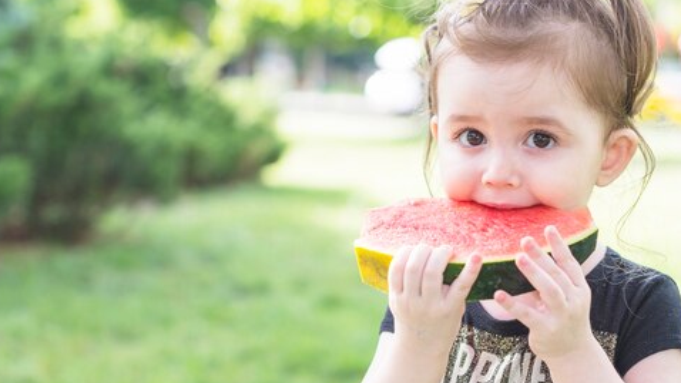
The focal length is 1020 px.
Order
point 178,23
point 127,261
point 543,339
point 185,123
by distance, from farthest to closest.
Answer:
1. point 178,23
2. point 185,123
3. point 127,261
4. point 543,339

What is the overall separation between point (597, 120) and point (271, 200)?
410 inches

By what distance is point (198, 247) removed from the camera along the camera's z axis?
8.76 m

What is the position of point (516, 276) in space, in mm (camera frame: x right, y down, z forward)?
(308, 150, 1789)

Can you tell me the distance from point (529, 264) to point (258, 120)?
12.5m

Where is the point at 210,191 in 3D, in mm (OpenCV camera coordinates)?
(-1673, 0, 13023)

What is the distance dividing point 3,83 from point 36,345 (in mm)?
2676

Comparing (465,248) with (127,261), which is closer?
(465,248)

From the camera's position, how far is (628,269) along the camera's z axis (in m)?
2.07

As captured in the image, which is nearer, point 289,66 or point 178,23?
point 178,23

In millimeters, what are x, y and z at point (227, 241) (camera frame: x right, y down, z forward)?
(-1017, 448, 9116)

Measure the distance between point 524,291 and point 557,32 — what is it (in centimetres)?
49

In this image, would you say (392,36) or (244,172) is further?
(392,36)

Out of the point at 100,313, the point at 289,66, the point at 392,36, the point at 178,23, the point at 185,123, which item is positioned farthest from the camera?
the point at 289,66

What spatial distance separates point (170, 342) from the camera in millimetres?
5736

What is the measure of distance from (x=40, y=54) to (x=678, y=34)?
2882 cm

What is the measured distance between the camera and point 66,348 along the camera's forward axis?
557 centimetres

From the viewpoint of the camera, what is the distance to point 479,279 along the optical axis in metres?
1.79

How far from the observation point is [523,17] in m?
1.91

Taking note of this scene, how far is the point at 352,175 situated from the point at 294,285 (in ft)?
26.4

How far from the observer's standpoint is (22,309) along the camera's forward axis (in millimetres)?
6392

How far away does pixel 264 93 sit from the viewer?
589 inches

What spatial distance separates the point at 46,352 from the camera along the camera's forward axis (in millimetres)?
5466
